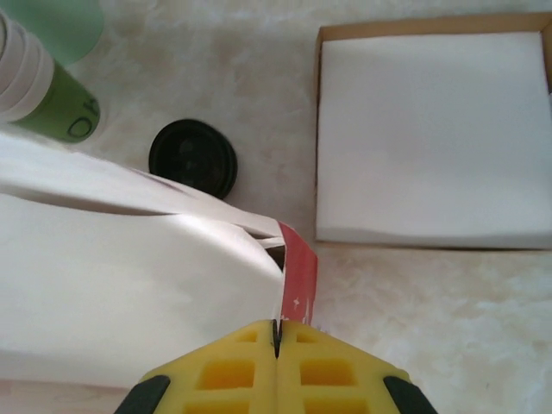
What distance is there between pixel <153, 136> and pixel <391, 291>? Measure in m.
around 0.307 meters
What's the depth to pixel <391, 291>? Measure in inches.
around 12.7 inches
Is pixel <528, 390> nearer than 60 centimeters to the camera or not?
yes
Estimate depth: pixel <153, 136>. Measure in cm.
around 39.0 centimeters
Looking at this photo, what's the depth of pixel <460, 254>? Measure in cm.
around 31.9 centimeters
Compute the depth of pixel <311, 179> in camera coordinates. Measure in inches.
around 13.9 inches
